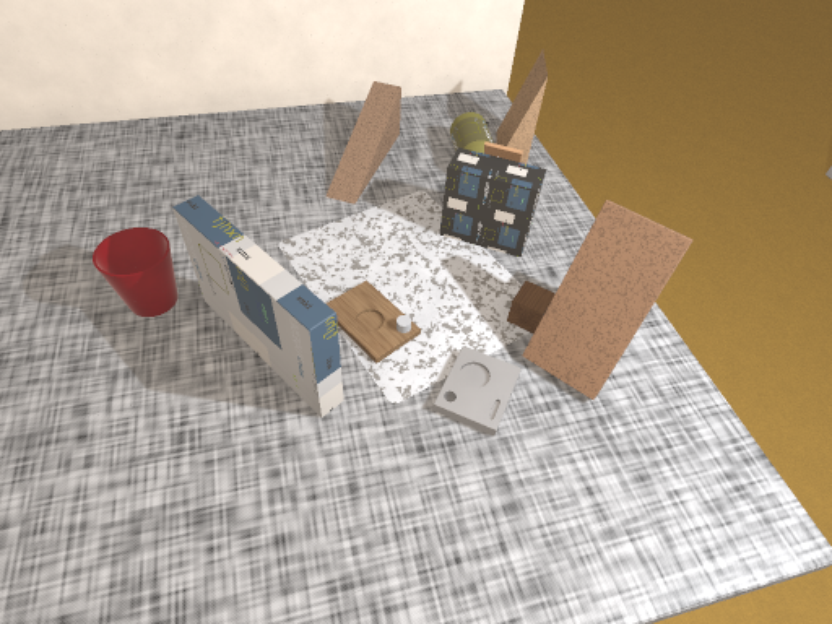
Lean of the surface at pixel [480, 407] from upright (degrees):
89
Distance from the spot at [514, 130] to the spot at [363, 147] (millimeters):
235
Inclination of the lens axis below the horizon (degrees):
49
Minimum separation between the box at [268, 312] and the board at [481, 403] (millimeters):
95
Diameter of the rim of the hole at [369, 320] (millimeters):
34
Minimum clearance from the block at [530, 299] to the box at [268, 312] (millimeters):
222
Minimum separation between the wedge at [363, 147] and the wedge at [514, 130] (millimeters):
164
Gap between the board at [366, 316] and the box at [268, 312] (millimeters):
58
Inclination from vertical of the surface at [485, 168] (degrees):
88
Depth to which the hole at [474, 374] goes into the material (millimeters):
5
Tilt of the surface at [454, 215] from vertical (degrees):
0
